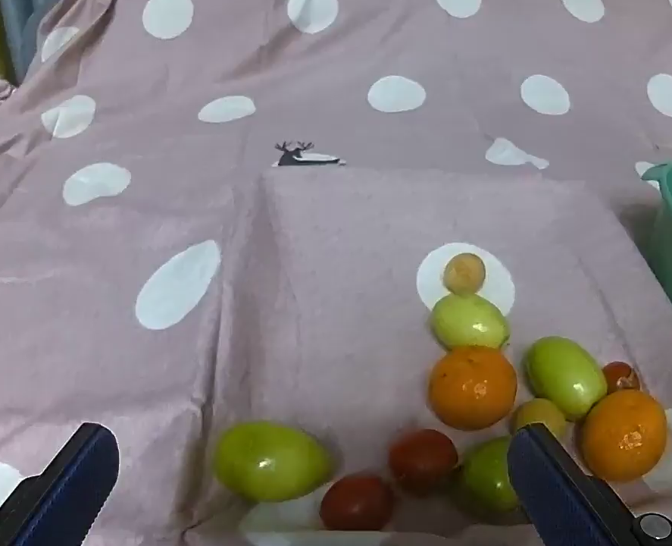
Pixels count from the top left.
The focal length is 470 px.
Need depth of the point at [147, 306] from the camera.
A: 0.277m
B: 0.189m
A
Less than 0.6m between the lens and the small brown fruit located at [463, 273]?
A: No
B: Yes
B
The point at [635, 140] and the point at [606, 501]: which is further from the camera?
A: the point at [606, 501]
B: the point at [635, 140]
B
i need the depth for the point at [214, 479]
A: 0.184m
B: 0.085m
A
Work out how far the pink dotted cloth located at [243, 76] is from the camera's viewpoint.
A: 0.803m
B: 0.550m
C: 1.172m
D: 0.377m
B
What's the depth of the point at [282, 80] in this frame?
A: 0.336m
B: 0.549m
B
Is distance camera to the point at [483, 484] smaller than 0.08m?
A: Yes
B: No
B
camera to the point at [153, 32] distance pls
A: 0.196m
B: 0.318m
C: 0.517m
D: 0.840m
C
